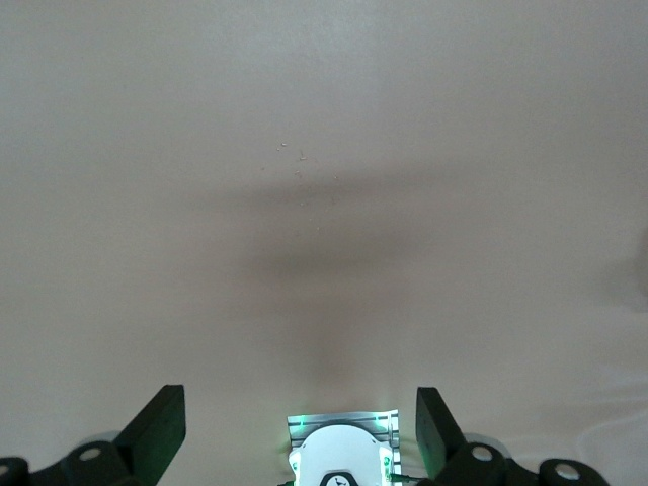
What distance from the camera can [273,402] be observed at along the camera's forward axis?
2.229 feet

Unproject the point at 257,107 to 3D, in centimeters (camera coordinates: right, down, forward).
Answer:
(-8.8, -17.7, 49.7)

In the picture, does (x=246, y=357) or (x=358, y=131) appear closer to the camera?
(x=358, y=131)

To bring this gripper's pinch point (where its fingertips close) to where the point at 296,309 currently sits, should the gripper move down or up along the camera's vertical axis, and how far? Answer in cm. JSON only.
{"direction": "down", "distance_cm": 3.4}

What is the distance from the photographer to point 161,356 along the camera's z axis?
2.110ft

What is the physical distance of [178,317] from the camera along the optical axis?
614 millimetres

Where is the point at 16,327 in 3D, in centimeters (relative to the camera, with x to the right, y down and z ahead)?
(-49.7, 12.8, 62.2)

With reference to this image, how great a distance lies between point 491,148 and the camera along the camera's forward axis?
514 millimetres

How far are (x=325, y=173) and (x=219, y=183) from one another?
5.73 inches

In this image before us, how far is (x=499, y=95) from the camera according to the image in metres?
0.490

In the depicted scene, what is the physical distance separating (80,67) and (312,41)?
0.944ft

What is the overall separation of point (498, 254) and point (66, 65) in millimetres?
625

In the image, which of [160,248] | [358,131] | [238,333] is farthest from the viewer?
[238,333]

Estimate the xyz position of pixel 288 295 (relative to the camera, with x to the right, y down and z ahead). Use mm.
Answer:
(-59, 73, 598)

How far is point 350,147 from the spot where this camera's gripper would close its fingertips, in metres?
0.403

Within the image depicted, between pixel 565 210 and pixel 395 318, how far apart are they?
0.945 ft

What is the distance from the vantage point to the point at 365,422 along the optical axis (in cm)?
69.7

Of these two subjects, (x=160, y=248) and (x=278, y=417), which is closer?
(x=160, y=248)

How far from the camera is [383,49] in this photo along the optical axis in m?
0.470

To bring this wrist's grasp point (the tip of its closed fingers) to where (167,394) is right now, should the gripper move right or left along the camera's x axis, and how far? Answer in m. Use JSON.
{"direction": "left", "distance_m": 0.047}

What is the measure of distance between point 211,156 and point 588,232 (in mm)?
540

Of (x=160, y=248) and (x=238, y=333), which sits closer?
(x=160, y=248)

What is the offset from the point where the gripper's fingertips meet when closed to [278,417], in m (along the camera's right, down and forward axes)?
(-0.075, 0.240, 0.529)

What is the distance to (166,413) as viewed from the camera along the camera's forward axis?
0.133 metres

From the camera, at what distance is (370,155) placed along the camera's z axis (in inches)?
20.42

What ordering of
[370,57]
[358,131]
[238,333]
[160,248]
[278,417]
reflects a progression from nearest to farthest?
[370,57], [358,131], [160,248], [238,333], [278,417]

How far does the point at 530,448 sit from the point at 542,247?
1.329 ft
